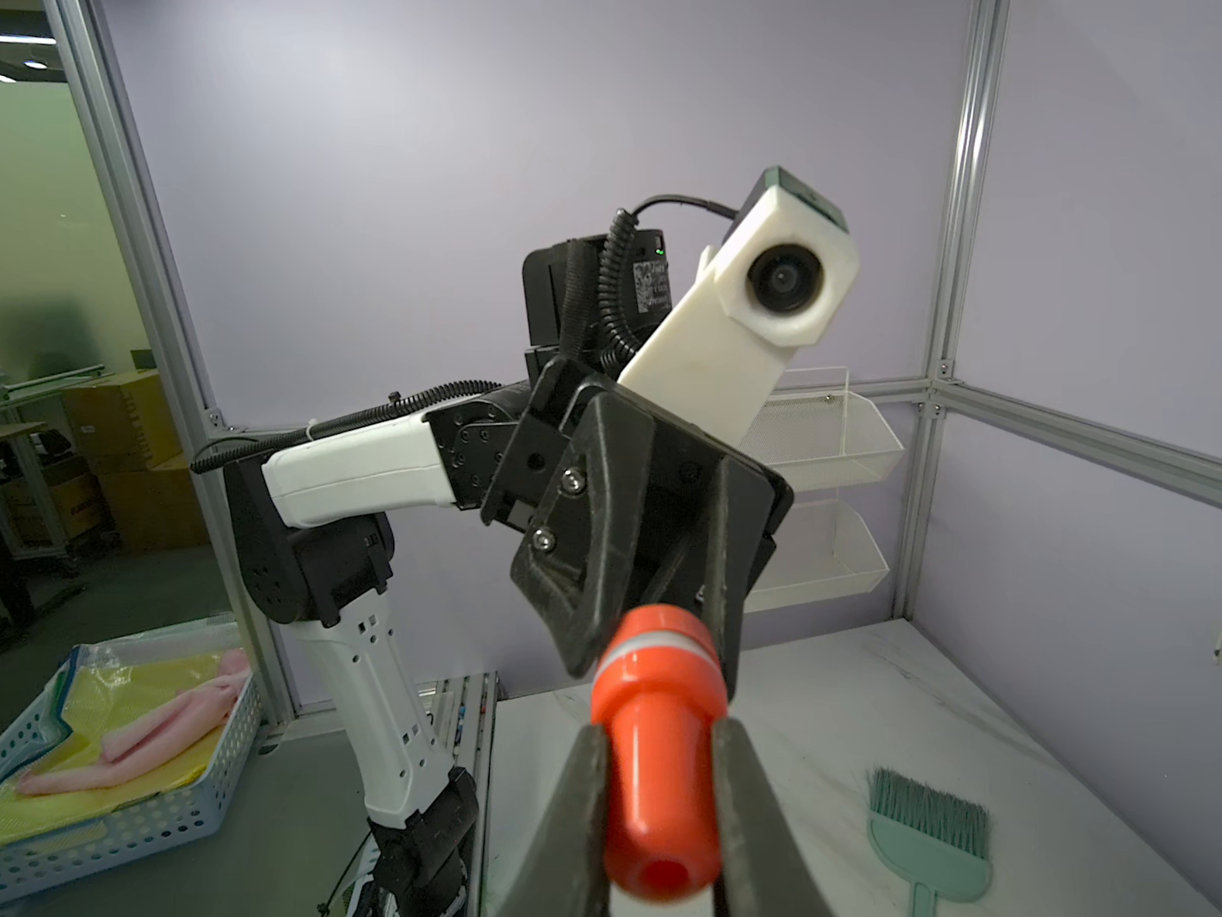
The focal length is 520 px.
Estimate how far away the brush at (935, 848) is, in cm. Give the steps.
Physical size ≈ 12.2 cm
Edges: (873, 848), (989, 848)
Size in the image = 989 - 873 = 116 px
Depth = focal length × physical size / size in the image = 520 × 12.2 / 116 = 54.7 cm
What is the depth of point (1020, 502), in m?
0.715
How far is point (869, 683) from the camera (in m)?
0.795
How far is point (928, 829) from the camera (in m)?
0.583
